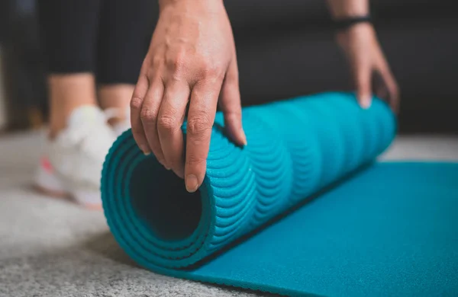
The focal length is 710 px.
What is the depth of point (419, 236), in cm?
75.9
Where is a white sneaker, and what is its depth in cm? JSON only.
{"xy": [77, 158], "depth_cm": 97.9}
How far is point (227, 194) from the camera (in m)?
0.707
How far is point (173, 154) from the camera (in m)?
0.691
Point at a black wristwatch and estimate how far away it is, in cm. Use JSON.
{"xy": [350, 22], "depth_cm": 109.1}
